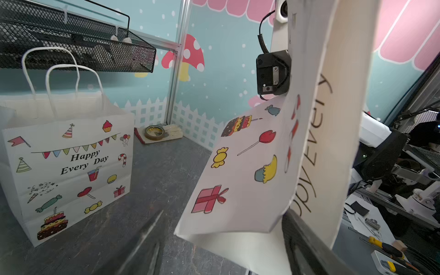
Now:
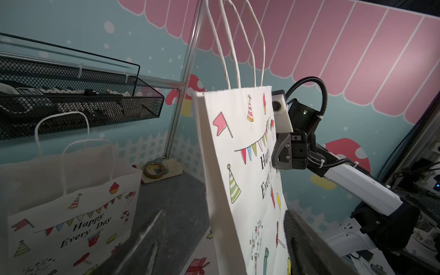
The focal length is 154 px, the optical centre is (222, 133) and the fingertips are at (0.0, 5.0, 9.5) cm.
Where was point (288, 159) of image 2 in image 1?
[275, 85]
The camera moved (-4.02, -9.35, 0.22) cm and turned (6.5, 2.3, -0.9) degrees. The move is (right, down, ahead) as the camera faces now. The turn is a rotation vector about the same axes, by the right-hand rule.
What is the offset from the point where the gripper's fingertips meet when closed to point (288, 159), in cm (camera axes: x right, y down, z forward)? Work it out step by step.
Same point in image 1: (275, 85)
Lens distortion: small, but non-square pixels can throw off triangulation
Depth by eye ≈ 28.3 cm
Right of the camera ≈ 12.1 cm
Down from the camera ≈ 4.5 cm
From the fingertips = (right, down, depth) - fingertips = (12.1, 4.5, 28.3) - (0.0, 5.0, 9.5) = (12.1, -0.5, 18.8) cm
Between the fingers? no
